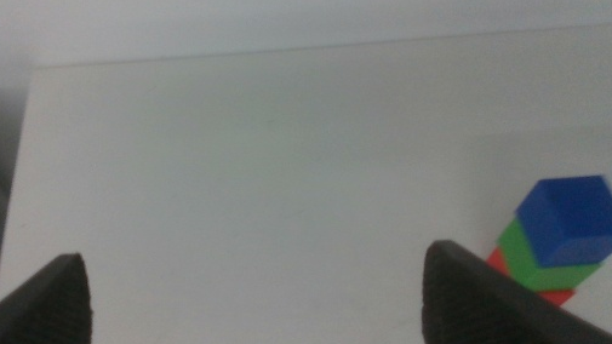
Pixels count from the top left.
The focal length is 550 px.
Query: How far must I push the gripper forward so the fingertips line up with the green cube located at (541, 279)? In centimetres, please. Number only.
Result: 26.2
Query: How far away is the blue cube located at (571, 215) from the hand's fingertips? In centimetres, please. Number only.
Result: 35.7
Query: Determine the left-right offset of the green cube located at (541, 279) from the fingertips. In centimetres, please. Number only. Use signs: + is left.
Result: -23.0
